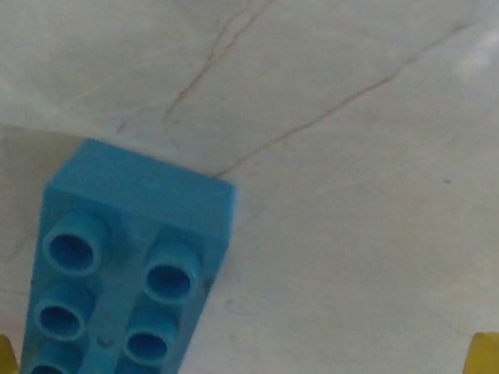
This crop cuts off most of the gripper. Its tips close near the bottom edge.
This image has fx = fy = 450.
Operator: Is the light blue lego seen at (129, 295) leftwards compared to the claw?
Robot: yes
